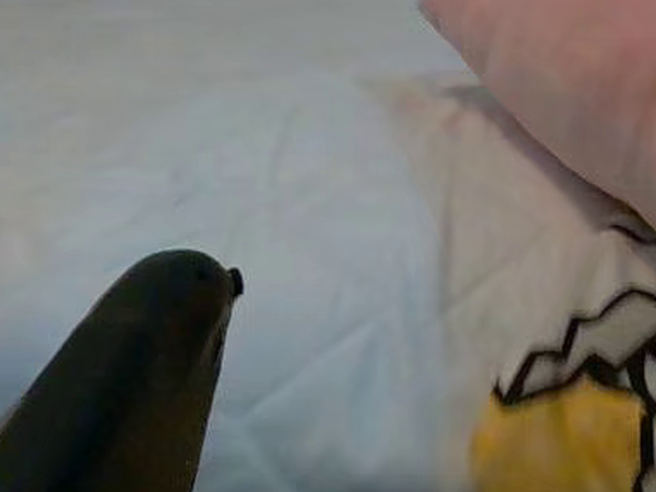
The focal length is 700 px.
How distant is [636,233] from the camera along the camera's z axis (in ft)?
1.18

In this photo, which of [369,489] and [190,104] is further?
[190,104]

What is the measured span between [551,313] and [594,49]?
0.13 metres

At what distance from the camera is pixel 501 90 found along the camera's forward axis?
0.44 metres

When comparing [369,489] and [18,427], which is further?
[369,489]

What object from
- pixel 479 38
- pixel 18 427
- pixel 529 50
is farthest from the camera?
pixel 479 38

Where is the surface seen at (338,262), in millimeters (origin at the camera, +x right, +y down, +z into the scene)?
(7, 9, 398)

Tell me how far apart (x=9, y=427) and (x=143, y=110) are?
21.93 inches

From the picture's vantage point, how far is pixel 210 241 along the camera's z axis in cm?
42.9

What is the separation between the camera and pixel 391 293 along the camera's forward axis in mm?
377

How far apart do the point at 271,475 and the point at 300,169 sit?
8.52 inches

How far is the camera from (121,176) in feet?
1.67

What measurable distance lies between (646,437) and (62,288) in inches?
12.35

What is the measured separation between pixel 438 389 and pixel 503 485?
0.06 m

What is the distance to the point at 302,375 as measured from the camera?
1.159 feet

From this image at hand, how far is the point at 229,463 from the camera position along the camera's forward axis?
13.50 inches

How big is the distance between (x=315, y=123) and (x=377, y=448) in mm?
283

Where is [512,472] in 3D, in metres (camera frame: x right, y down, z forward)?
(0.080, 0.098, 0.300)

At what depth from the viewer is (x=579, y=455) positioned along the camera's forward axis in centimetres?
29.2

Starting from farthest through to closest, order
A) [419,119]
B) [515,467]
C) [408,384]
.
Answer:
1. [419,119]
2. [408,384]
3. [515,467]

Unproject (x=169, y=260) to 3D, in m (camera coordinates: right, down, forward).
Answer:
(-0.021, 0.002, 0.098)

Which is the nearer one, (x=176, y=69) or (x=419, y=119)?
(x=419, y=119)

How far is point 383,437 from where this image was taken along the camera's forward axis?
0.33 m
